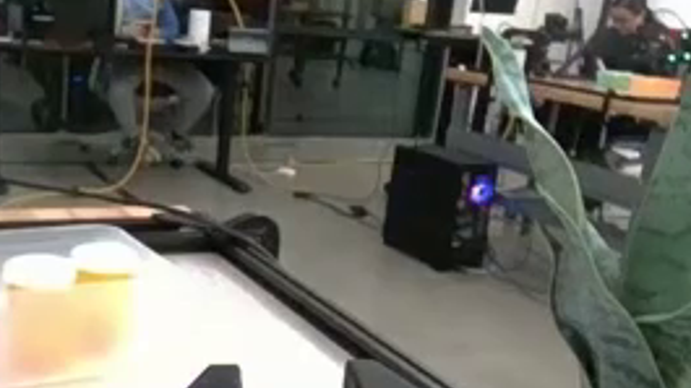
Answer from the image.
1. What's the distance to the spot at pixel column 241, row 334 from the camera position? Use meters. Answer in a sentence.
The spot at pixel column 241, row 334 has a depth from the camera of 0.610m.
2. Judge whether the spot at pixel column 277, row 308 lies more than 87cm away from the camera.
no
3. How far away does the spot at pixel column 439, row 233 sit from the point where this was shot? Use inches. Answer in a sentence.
From the viewpoint of this photo, the spot at pixel column 439, row 233 is 145.1in away.
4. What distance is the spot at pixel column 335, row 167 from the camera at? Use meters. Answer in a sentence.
The distance between the lens and the spot at pixel column 335, row 167 is 5.230m.
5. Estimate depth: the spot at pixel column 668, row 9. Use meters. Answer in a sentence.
The distance from the camera to the spot at pixel column 668, row 9 is 4.296m.
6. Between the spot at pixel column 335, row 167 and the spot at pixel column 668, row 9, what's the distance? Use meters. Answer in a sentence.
The distance from the spot at pixel column 335, row 167 to the spot at pixel column 668, row 9 is 1.952m.
